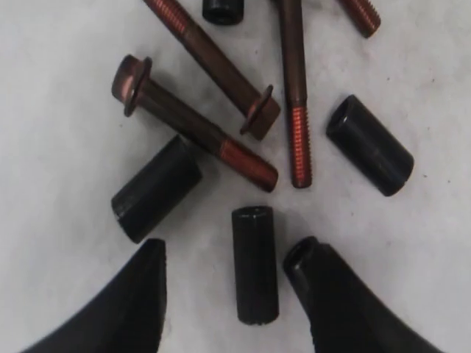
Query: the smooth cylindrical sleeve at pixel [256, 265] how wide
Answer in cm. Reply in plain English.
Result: The smooth cylindrical sleeve at pixel [256, 265] is approximately 1.6 centimeters in width.
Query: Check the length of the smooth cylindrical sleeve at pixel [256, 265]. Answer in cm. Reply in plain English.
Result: Measured end to end, the smooth cylindrical sleeve at pixel [256, 265] is approximately 4.3 centimeters.
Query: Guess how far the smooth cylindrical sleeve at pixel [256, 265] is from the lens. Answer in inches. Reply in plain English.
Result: The camera is separated from the smooth cylindrical sleeve at pixel [256, 265] by 5.2 inches.
